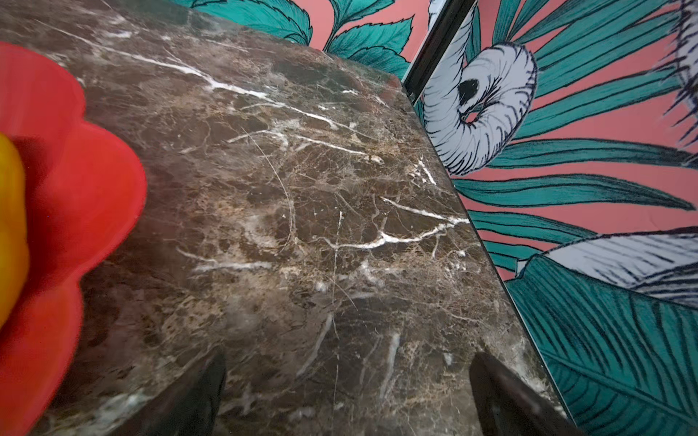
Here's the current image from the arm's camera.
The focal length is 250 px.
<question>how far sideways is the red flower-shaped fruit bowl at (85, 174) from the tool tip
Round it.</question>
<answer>Left by 13 cm</answer>
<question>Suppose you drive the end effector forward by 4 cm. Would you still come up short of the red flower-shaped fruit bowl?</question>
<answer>Yes</answer>
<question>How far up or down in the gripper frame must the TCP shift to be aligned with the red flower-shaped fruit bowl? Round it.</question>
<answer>Up by 5 cm</answer>
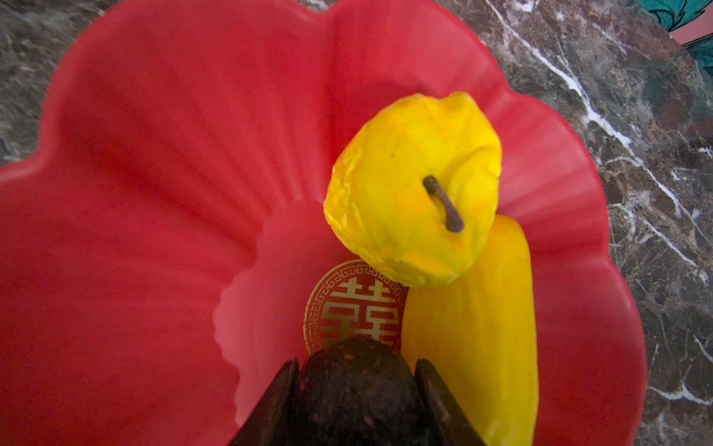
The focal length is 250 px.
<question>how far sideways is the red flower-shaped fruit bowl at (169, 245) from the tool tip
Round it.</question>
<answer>Left by 7 cm</answer>
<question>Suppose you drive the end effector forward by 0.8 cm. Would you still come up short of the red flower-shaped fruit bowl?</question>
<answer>Yes</answer>
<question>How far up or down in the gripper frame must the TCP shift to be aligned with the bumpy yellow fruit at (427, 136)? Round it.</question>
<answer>Up by 8 cm</answer>
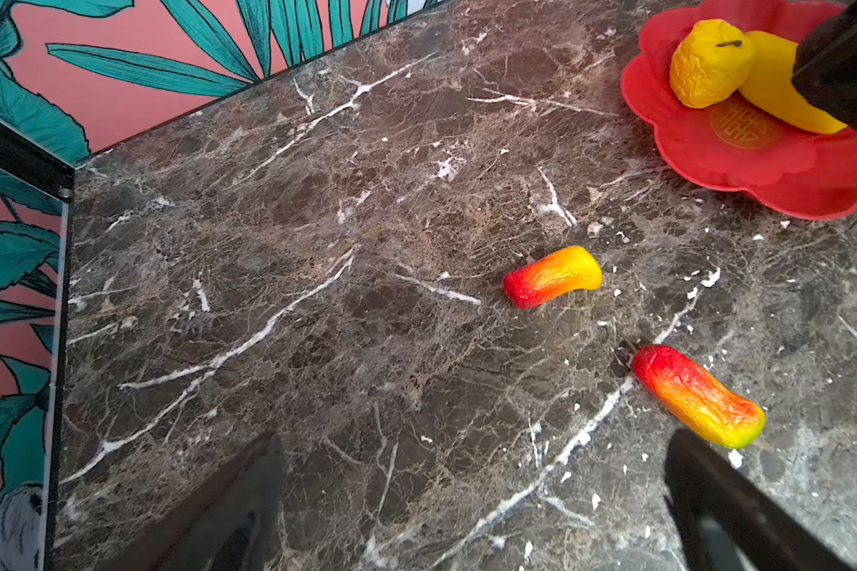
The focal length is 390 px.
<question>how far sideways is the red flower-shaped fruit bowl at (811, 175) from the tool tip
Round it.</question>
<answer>Right by 31 cm</answer>
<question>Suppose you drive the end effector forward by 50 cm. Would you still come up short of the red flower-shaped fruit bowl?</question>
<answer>No</answer>
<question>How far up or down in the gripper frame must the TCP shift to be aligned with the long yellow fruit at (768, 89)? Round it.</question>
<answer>Up by 4 cm</answer>
